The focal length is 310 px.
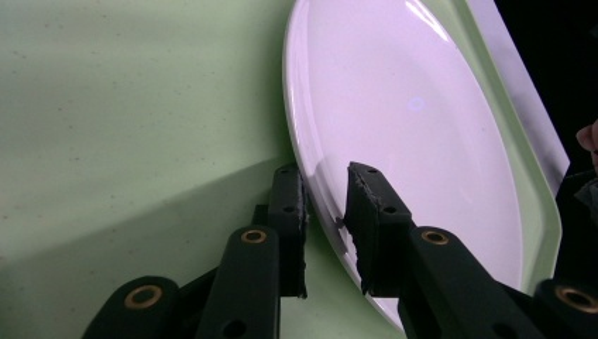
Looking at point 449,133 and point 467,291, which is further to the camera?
point 449,133

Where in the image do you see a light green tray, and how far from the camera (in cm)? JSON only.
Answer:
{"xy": [143, 106], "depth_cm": 9.4}

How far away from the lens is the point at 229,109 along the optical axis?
114 mm

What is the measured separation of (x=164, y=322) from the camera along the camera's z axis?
48 mm

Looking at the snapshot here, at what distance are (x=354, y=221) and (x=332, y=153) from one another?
4.1cm

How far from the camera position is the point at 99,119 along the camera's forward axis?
0.282 ft

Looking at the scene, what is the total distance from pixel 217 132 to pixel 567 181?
455 millimetres

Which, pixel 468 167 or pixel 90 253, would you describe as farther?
pixel 468 167

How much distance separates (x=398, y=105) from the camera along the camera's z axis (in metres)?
0.182

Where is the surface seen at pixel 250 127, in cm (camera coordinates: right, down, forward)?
(-1.9, -1.6, 11.8)

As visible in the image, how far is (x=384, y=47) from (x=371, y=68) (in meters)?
0.024

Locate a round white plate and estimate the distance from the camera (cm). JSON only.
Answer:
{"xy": [411, 127], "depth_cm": 18.5}

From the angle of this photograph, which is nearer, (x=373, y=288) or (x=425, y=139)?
(x=373, y=288)

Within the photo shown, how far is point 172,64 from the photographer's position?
104 millimetres

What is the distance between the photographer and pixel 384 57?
18.4 cm

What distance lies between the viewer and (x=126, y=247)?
0.082 metres

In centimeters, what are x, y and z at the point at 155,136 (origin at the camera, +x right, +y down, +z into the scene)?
(-4.4, -1.0, 9.5)

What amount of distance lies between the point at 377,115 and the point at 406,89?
0.041 metres

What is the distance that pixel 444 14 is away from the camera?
0.942 feet
